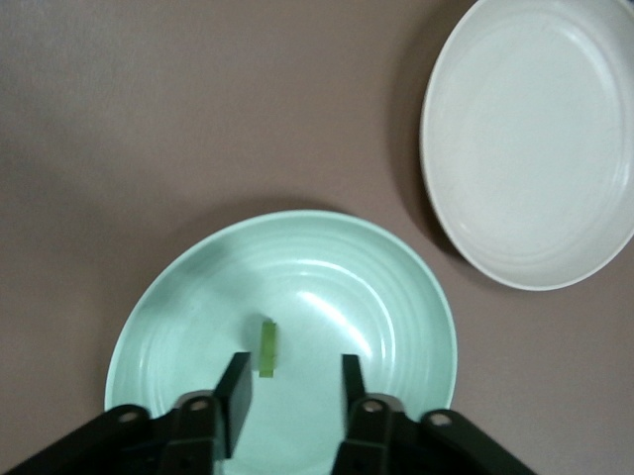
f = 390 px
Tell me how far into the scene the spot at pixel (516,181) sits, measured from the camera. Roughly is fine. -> I'd estimate 265 mm.
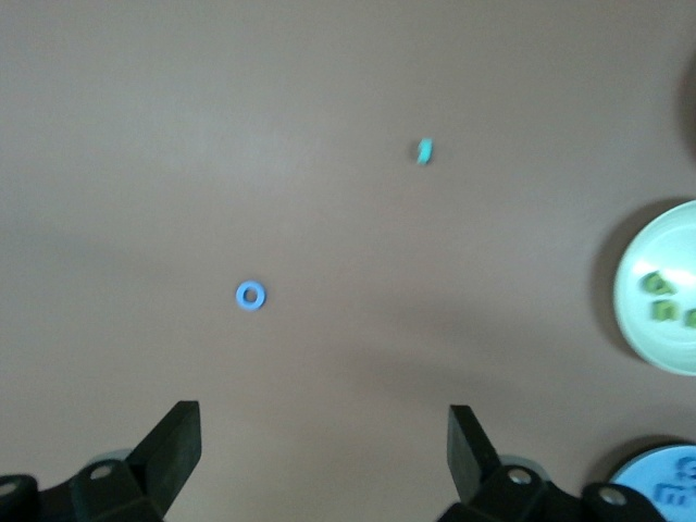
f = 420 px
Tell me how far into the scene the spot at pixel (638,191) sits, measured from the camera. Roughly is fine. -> I'd estimate 458 mm.
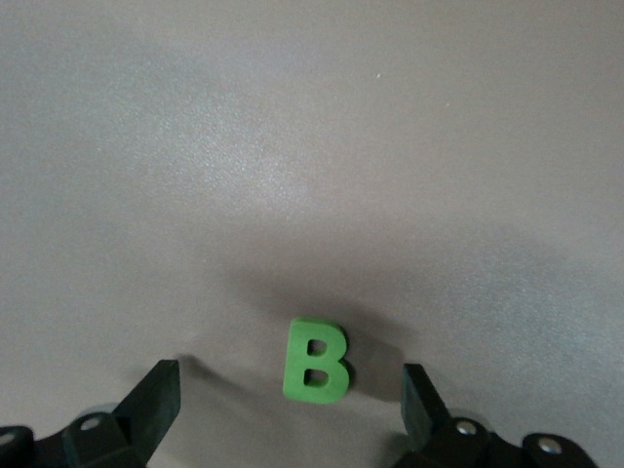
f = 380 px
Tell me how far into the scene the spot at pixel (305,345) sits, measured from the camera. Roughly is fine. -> I'd estimate 144 mm.
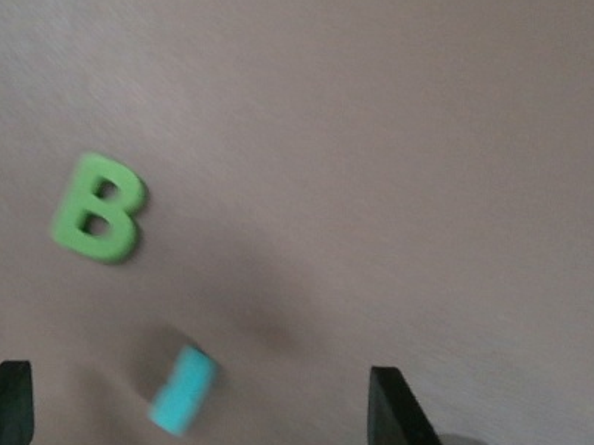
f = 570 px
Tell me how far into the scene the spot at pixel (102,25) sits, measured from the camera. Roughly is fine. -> I'd estimate 186 mm.
